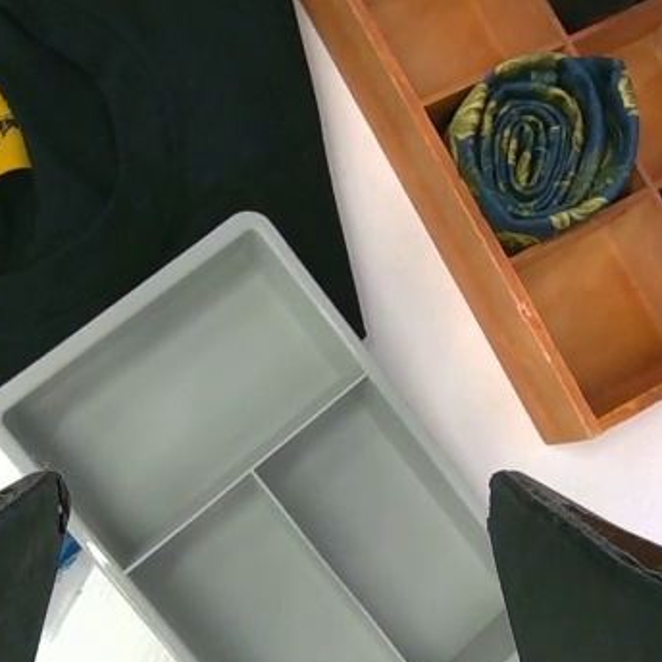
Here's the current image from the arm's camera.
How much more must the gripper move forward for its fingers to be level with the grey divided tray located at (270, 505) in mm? 103 mm.
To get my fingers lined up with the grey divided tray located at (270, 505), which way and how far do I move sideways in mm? Left 4 mm.
